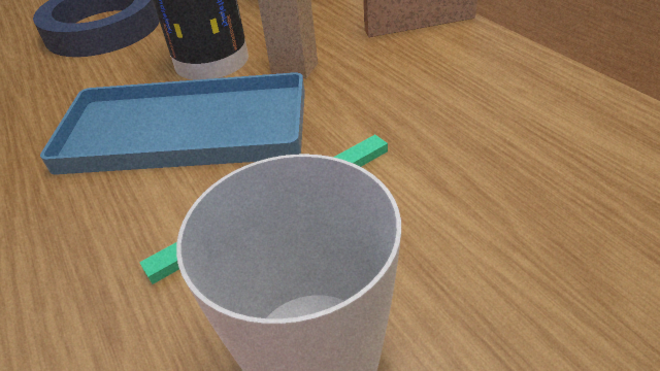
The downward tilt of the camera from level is 43°.
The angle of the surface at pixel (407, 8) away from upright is 0°.
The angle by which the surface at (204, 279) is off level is 85°.
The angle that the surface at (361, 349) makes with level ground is 84°.
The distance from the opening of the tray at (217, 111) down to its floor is 0.4 inches.
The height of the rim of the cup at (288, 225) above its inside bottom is 3.2 inches.
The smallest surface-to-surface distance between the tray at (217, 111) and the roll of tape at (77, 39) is 3.2 inches.
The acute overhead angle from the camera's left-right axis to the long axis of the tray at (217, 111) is 0°.
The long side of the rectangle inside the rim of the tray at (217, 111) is 6.5 inches.
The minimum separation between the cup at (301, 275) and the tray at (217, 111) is 4.2 inches.
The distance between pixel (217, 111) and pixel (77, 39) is 6.7 inches.
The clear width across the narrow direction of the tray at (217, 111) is 3.1 inches.
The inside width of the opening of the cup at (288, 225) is 2.9 inches.
